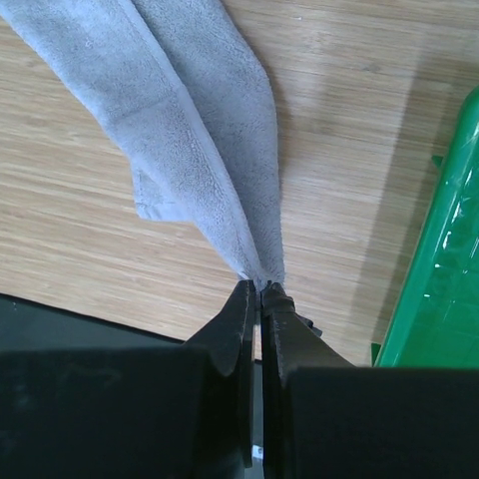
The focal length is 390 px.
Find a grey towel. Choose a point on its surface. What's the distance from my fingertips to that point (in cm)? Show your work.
Where the fingertips would meet: pixel (259, 286), depth: about 14.9 cm
Grey towel: pixel (98, 44), depth: about 24.0 cm
Ahead = object depth - fingertip depth = 24.0 - 14.9 = 9.1 cm
Right of the fingertips: about -10.2 cm
Down from the fingertips: about -13.9 cm
Straight-line distance = sqrt(ahead^2 + right^2 + down^2) = sqrt(9.1^2 + (-10.2)^2 + (-13.9)^2) = 19.5 cm
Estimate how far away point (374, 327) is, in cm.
30.6
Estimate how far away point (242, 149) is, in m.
0.236
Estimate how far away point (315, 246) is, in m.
0.285
